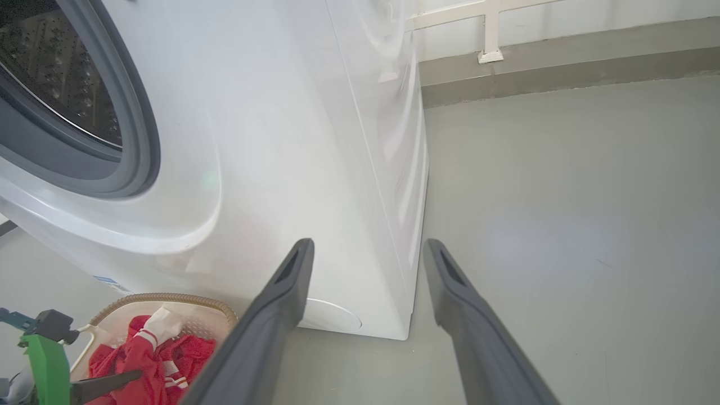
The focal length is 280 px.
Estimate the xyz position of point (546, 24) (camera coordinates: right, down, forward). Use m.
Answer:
(0.557, -0.523, 0.795)

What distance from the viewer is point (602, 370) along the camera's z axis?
0.303m

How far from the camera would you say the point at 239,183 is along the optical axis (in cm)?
21.0

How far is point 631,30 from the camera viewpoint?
74.7cm

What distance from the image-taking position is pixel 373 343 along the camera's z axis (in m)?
0.405

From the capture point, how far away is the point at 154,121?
21.3 centimetres

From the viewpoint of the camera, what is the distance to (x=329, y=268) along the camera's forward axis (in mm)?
271

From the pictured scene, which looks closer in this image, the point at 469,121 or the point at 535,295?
the point at 535,295

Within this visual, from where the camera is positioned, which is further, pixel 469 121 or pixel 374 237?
pixel 469 121

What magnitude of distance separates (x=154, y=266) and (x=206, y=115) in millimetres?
312

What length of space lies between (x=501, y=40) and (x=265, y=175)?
957 millimetres

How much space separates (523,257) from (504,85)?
0.548m

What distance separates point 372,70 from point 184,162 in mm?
182

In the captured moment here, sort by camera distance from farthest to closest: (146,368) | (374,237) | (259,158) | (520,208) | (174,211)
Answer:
(520,208), (146,368), (174,211), (374,237), (259,158)

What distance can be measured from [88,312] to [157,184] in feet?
2.036

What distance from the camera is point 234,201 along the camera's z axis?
0.745 feet

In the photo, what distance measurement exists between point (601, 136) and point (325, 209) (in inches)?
27.25

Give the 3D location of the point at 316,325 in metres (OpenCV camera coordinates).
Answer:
(-0.065, 0.191, 0.416)

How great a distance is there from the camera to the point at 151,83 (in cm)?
18.8

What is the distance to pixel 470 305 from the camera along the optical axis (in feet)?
0.245

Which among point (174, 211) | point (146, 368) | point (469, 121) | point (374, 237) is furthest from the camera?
point (469, 121)

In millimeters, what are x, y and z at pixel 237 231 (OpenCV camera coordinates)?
(-115, 30, 260)
